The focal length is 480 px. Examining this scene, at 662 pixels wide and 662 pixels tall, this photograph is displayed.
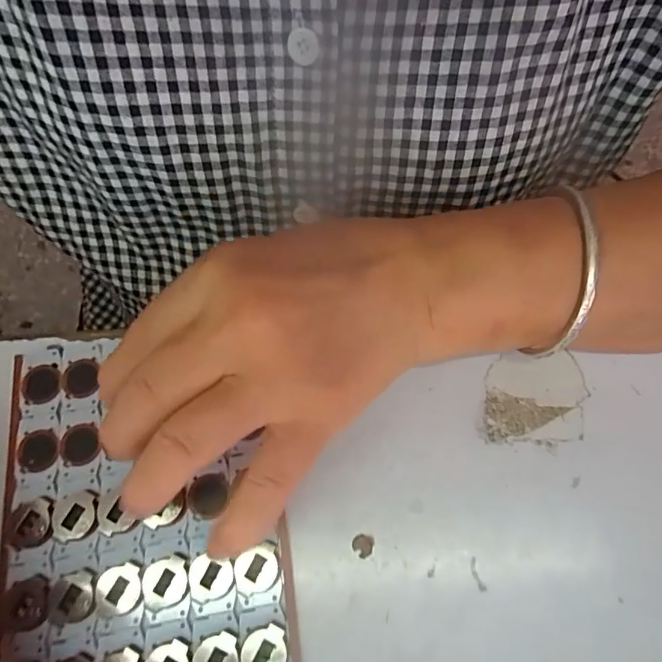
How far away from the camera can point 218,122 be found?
7.95 inches

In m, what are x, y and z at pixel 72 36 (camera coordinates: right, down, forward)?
(-0.090, -0.103, 0.175)

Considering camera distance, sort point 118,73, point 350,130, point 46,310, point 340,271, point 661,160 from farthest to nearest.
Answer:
point 46,310
point 661,160
point 350,130
point 118,73
point 340,271

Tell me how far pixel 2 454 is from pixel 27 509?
0.095ft

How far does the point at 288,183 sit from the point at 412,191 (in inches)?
2.25

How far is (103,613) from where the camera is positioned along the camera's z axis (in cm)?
18.5

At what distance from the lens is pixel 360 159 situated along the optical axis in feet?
0.697

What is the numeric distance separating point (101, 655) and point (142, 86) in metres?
0.217

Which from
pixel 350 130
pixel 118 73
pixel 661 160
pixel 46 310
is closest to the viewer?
pixel 118 73

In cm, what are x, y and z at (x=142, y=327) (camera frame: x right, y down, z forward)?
(-6.8, -0.1, 17.7)

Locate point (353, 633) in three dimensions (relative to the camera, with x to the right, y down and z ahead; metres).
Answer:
(0.009, 0.118, 0.181)

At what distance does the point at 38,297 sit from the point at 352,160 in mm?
1122

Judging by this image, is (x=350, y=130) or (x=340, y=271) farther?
(x=350, y=130)

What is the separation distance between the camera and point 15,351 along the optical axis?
0.229 metres

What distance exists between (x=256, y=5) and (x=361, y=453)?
0.179 m

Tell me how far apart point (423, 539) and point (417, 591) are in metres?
0.020

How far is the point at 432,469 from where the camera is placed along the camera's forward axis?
20.0 cm

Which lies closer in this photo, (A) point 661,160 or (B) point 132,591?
(B) point 132,591

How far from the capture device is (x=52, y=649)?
0.600ft

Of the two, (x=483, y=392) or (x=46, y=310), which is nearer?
(x=483, y=392)

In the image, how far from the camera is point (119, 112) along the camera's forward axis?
0.630 feet

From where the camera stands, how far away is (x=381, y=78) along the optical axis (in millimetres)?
191

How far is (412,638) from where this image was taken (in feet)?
0.588
